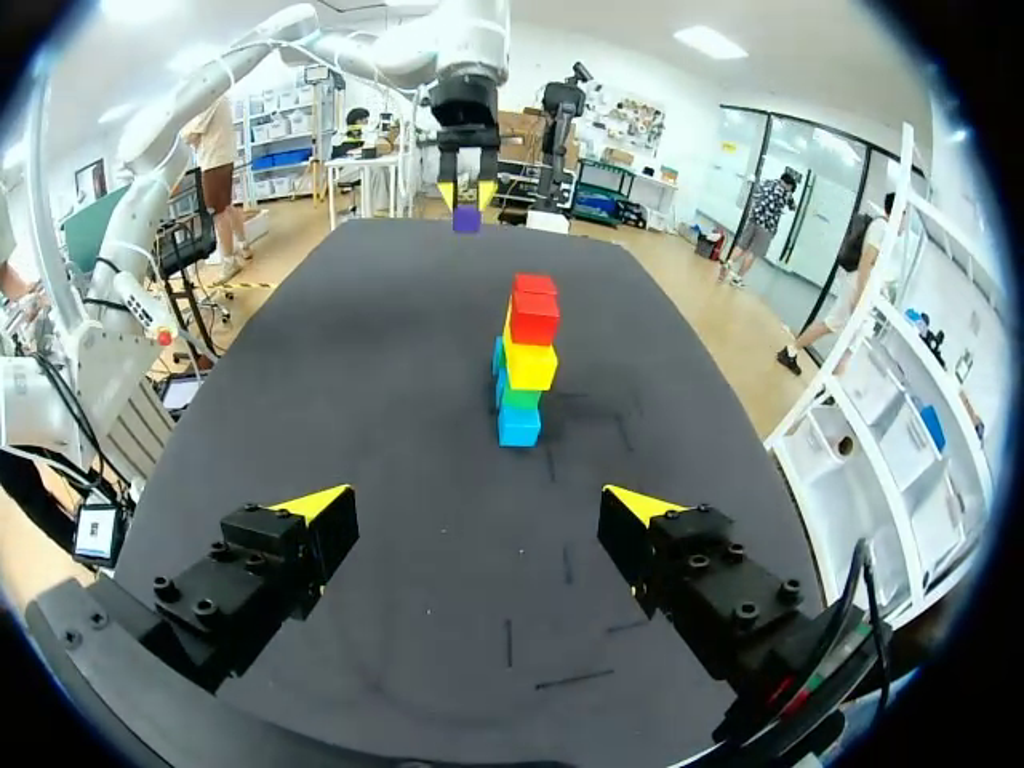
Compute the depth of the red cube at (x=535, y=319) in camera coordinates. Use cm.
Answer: 24.1 centimeters
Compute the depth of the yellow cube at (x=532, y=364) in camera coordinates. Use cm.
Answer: 24.9 centimeters
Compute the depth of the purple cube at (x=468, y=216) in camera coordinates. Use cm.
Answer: 37.0 centimeters
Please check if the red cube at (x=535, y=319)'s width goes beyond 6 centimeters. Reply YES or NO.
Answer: NO
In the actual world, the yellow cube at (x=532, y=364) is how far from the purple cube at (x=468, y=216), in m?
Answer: 0.223 meters
